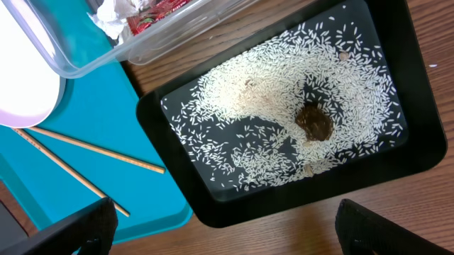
Find the left/right offset of the black tray at column 410, row 159 relative to the tips of the gripper. Report lengths in mm. A rough figure will do.

199 right

Let me know the depth of the black tray at column 410, row 159. Report lengths in mm. A rough figure will do. Leave out the unit.

246

